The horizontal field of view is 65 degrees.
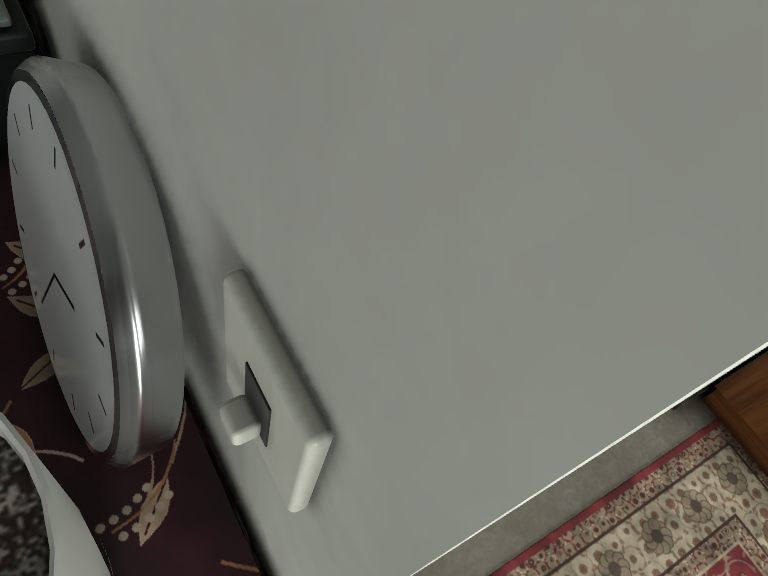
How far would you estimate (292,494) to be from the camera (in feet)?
0.860

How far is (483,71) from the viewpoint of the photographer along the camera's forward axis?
0.281ft

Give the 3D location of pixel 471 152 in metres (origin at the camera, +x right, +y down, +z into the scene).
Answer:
(0.014, -0.021, 0.094)

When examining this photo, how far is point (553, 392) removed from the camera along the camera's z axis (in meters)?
0.097

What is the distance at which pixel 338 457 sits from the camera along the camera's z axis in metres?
0.219

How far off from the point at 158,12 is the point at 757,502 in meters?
1.734

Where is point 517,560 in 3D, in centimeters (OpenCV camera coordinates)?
(28.8, 58.7, 129.4)

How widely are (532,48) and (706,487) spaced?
1.687 meters

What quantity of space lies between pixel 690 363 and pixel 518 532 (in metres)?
1.393

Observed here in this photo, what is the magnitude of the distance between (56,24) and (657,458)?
5.000ft

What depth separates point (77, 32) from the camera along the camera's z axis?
442 mm

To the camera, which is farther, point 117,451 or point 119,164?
point 117,451

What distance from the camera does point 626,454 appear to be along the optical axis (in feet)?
4.892

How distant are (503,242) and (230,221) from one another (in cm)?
16.7

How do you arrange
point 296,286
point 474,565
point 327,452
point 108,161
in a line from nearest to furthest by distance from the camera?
1. point 296,286
2. point 327,452
3. point 108,161
4. point 474,565

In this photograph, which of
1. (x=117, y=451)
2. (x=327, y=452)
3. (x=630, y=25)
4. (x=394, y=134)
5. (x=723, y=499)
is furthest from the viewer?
(x=723, y=499)

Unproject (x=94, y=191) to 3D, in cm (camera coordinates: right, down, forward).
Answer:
(-16.3, -5.4, 33.7)

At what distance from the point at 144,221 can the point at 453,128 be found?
29.4 cm

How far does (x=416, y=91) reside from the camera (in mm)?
101

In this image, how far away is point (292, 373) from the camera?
0.717 ft

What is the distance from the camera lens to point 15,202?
1.750 feet

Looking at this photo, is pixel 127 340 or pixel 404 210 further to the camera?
pixel 127 340

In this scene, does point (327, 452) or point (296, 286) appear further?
point (327, 452)
